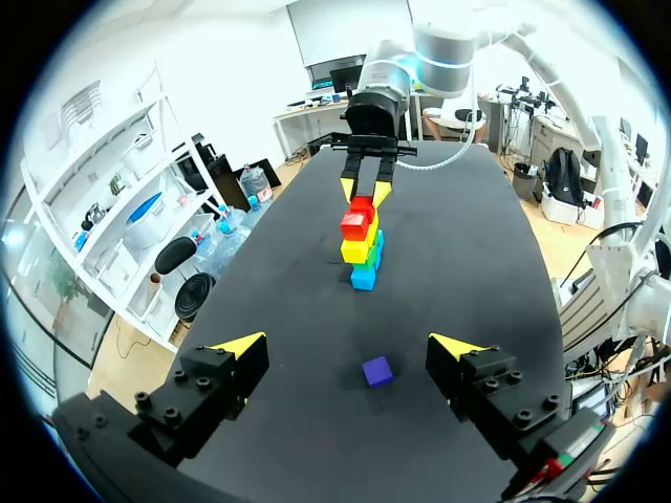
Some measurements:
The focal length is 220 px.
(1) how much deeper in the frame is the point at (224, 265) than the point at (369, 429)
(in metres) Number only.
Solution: 1.03
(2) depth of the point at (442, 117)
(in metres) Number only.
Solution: 1.71
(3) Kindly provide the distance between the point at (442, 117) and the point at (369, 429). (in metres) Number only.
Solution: 2.37
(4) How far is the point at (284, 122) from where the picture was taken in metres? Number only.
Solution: 2.65
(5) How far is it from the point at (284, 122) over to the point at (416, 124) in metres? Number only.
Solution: 1.81
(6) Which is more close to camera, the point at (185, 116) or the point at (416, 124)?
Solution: point at (185, 116)
